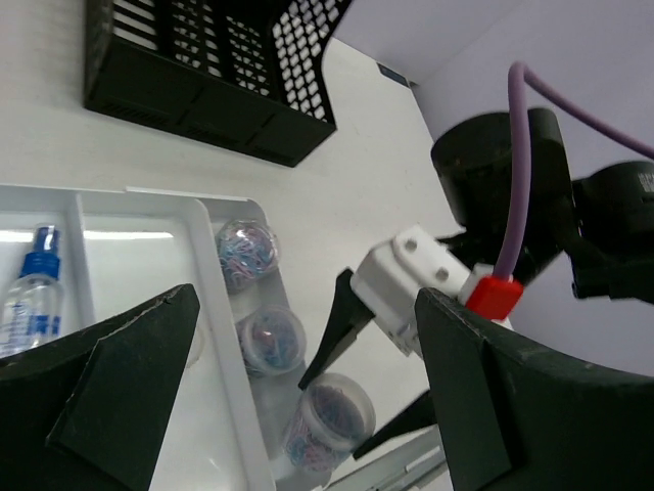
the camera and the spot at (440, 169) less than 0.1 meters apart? No.
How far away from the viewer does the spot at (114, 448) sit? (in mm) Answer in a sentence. Measured from the camera, the spot at (114, 448) is 92 millimeters away.
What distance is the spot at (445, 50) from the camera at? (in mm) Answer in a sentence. The spot at (445, 50) appears at a camera distance of 903 millimeters.
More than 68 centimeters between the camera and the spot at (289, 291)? No.
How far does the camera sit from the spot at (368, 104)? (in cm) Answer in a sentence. The spot at (368, 104) sits 75.2 centimeters from the camera.
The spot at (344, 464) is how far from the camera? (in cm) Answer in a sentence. The estimated depth of the spot at (344, 464) from the camera is 40.0 centimeters.
